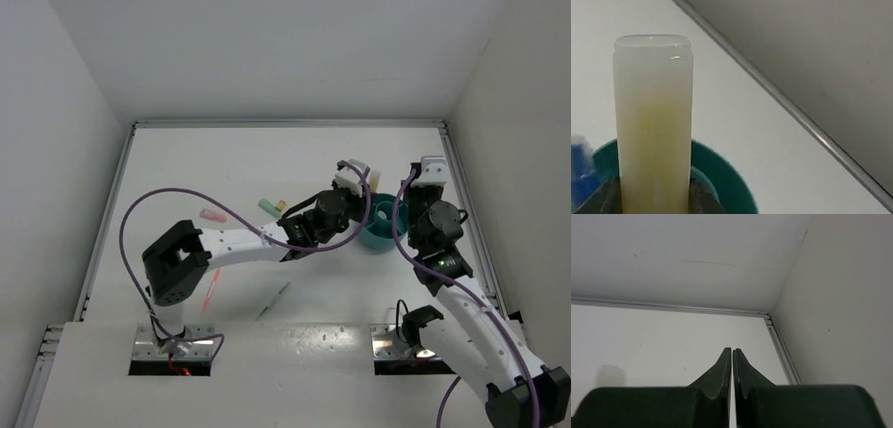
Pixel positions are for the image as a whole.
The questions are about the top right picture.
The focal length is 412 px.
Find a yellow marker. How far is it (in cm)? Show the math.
Location: (653, 120)
Opposite edges: (620, 181), (689, 181)
Apparent span = 689 − 620 = 69 px
Real span ≈ 2.2 cm
Depth = focal length × real span / apparent span = 412 × 2.2 / 69 = 13.1 cm
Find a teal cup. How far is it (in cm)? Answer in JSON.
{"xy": [739, 203], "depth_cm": 34.2}
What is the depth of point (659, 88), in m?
0.120
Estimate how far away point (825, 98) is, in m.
0.562
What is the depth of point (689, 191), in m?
0.135
